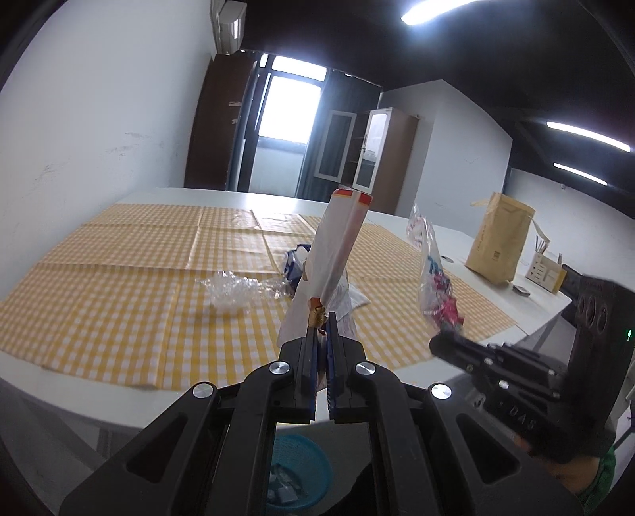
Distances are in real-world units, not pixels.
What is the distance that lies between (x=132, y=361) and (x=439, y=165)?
288.3cm

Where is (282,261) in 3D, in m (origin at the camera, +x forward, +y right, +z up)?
(0.530, -0.082, 0.004)

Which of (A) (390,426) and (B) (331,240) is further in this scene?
(B) (331,240)

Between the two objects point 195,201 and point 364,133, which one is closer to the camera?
point 195,201

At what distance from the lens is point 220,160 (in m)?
2.084

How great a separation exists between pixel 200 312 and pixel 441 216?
2854 mm

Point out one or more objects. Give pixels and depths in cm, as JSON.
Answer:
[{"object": "yellow checked cloth", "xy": [119, 278], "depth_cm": 31.8}]

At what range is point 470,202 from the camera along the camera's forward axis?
2.665m

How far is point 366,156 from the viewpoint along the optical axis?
2.667 metres

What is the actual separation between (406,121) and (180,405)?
9.608ft

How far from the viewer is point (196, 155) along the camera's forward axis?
1.979 metres

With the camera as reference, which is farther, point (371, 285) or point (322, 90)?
point (322, 90)

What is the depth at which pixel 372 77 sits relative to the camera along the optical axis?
106.10 inches

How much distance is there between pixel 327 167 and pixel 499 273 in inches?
113.44

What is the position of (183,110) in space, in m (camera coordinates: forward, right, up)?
(1.406, -1.061, 1.190)

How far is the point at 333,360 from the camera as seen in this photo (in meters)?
0.082

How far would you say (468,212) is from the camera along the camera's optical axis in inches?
107.10

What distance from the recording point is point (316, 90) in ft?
9.637
